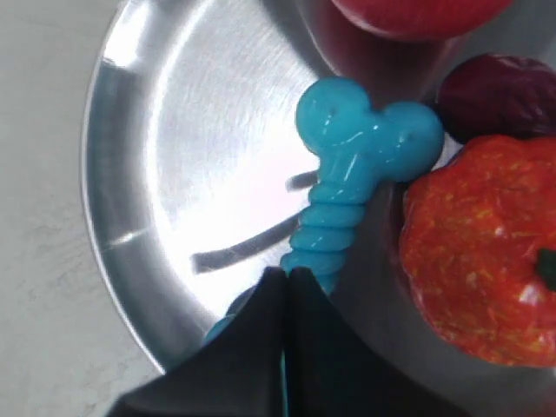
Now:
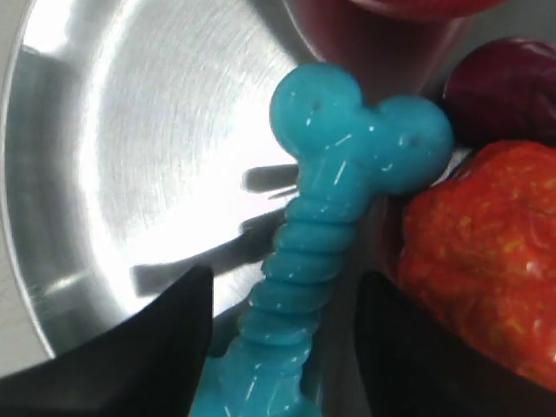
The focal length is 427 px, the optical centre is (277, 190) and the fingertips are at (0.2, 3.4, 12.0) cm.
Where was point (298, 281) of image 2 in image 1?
[318, 249]
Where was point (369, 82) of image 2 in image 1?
[378, 91]
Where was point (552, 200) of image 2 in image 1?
[514, 179]
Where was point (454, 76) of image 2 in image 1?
[444, 85]
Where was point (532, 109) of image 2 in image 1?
[506, 109]
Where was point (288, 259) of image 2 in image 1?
[311, 232]
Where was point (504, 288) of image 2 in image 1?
[477, 246]
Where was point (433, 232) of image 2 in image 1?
[425, 207]
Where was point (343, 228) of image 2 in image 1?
[355, 208]
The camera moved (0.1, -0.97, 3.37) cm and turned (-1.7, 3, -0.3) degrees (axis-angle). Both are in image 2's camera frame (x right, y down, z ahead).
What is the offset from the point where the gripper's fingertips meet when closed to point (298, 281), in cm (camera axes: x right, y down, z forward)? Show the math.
Match in image 1: (318, 249)
Lens distortion: small
With the camera's turn undone = (318, 249) rotated by (1.7, -3, 0.3) degrees = (295, 236)
Parallax in y = 236 - 281 = -45 px
Pixels from centre = 236 - 190 = 46 px
Depth = (focal length * move down - pixels from centre * move ahead) / parallax = (427 * (-0.97) - 46 * 3.37) / (-45) = (-414.19 - 155.02) / (-45) = -569.21 / (-45) = 12.6 cm
Right of the camera = (x - centre x) * depth / focal length = (298 - 277) * 12.6 / 427 = 0.6 cm
Down from the camera = (y - centre y) * depth / focal length = (281 - 190) * 12.6 / 427 = 2.7 cm
From the fingertips = (right, down, depth) - fingertips = (0.6, 2.7, 12.6) - (0.2, 3.4, 12.0) = (0.4, -0.7, 0.6) cm
If I closed now, would that point be between the fingertips? maybe
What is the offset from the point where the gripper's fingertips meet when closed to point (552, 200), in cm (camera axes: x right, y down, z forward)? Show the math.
Match in image 1: (514, 179)
Lens distortion: small
With the camera's turn undone = (514, 179) rotated by (1.7, -3, 0.3) degrees = (486, 168)
Parallax in x = 486 - 552 = -66 px
Pixels from centre = 486 - 277 = 209 px
Depth = (focal length * move right - pixels from centre * move ahead) / parallax = (427 * 0.1 - 209 * 3.37) / (-66) = (42.7 - 704.33) / (-66) = -661.63 / (-66) = 10.0 cm
Right of the camera = (x - centre x) * depth / focal length = (552 - 277) * 10.0 / 427 = 6.4 cm
Down from the camera = (y - centre y) * depth / focal length = (200 - 190) * 10.0 / 427 = 0.2 cm
From the fingertips = (right, down, depth) - fingertips = (6.4, 0.2, 10.0) - (0.2, 3.4, 12.0) = (6.2, -3.2, -2.0) cm
If I closed now, would that point be between the fingertips? no
